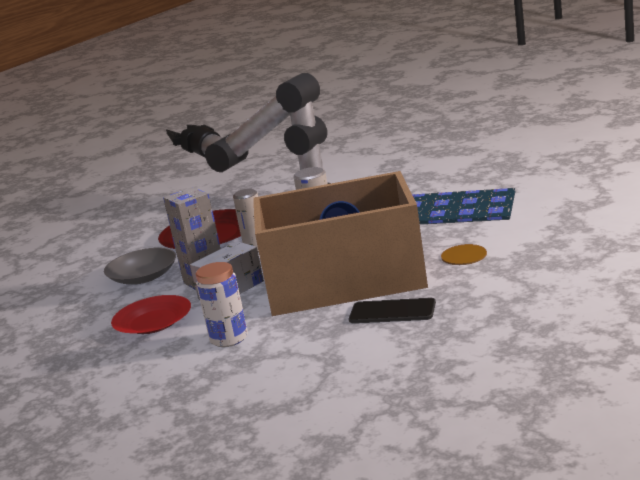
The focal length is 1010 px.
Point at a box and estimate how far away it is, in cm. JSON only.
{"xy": [191, 228], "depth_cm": 201.4}
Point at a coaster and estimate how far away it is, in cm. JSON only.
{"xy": [464, 254], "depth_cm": 200.7}
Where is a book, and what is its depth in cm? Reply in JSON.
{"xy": [465, 206], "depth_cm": 222.6}
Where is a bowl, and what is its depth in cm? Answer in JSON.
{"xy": [140, 266], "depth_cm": 222.3}
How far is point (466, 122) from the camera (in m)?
2.823
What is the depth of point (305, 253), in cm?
186.0
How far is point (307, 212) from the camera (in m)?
2.031
